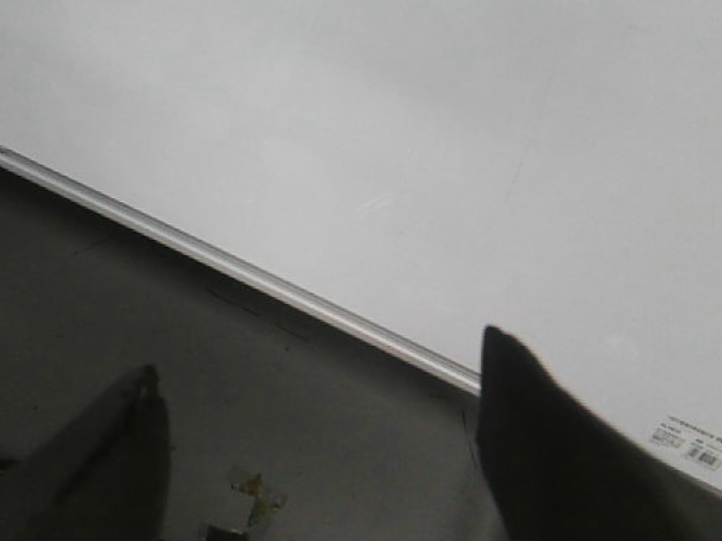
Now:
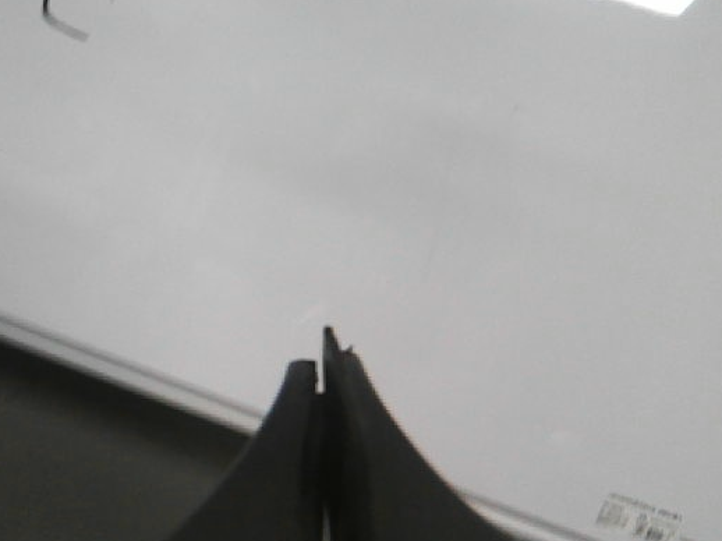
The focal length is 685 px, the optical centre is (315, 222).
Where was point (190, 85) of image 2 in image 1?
out of view
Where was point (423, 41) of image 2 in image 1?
out of view
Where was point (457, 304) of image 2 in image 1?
[537, 223]
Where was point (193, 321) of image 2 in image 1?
[267, 216]
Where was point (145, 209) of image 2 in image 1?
[226, 102]
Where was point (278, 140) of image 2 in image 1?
[366, 39]
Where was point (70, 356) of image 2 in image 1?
[149, 238]
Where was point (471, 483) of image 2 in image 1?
hidden
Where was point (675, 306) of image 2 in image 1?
out of view
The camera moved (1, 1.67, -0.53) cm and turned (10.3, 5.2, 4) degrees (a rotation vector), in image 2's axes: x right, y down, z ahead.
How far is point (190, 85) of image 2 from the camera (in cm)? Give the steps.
In image 1: out of view, so can't triangulate
Depth by eye ~ 41.8 cm
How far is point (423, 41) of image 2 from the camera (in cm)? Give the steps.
In image 1: out of view, so can't triangulate
Depth by eye ~ 38.0 cm
